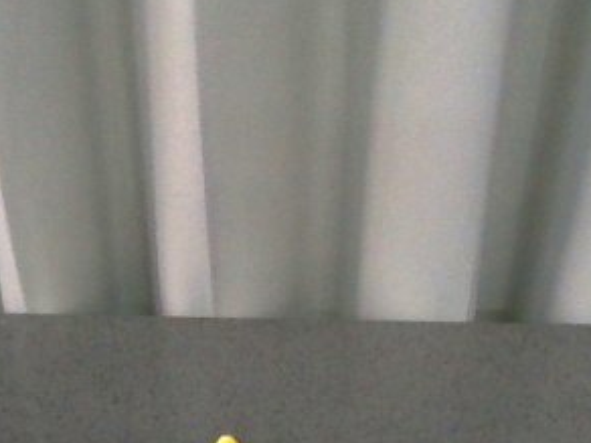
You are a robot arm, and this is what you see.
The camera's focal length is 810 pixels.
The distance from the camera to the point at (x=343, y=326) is 0.645 meters.
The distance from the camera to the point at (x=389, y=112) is 0.586 meters.
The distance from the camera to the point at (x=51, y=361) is 0.589 meters.
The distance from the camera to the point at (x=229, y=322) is 0.645 meters.
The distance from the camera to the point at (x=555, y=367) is 0.609 meters.
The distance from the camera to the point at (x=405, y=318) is 0.667 meters.
